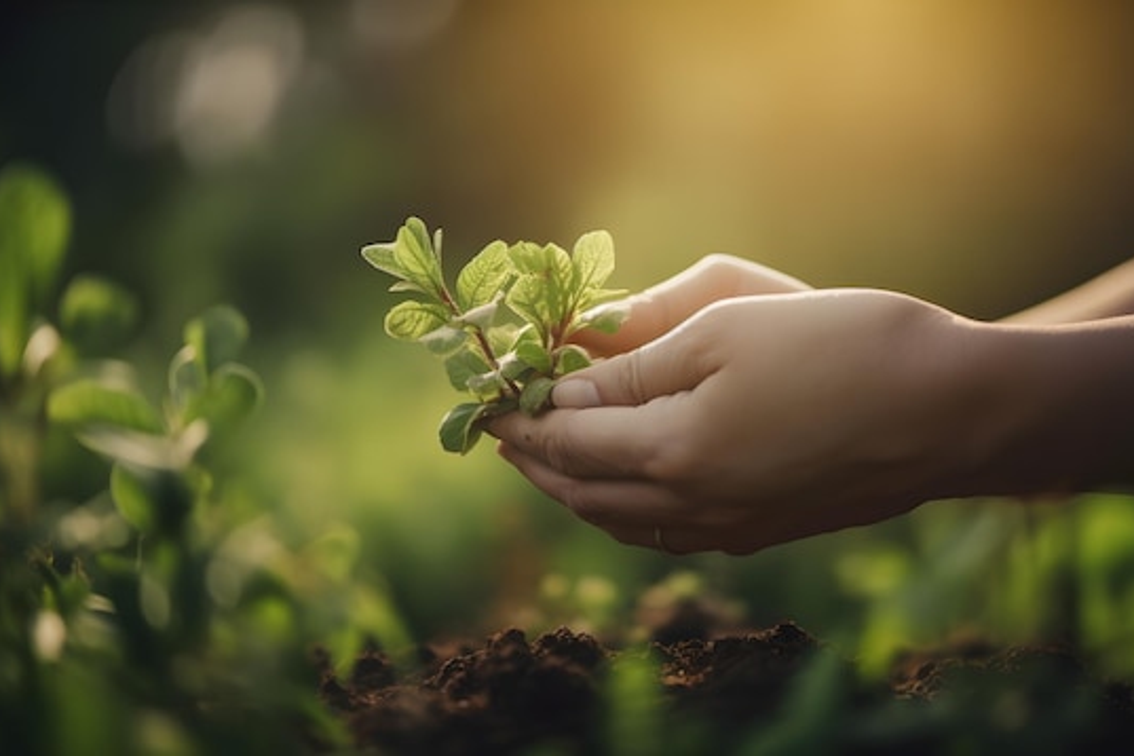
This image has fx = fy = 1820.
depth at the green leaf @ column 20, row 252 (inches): 26.0
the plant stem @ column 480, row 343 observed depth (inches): 26.9
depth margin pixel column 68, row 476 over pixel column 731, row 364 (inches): 5.6
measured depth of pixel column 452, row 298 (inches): 27.2
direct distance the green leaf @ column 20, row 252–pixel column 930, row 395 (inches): 13.1
